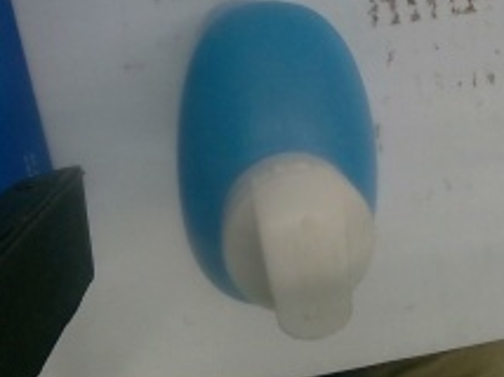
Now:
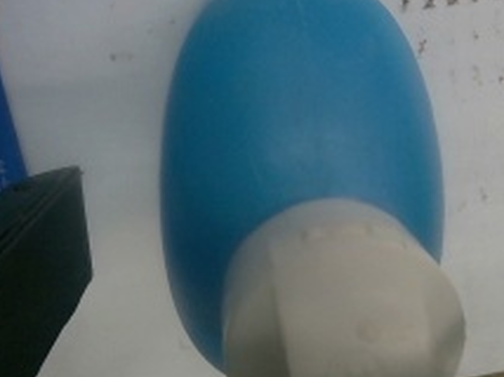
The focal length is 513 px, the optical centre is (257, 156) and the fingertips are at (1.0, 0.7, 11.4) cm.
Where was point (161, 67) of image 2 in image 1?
[169, 75]
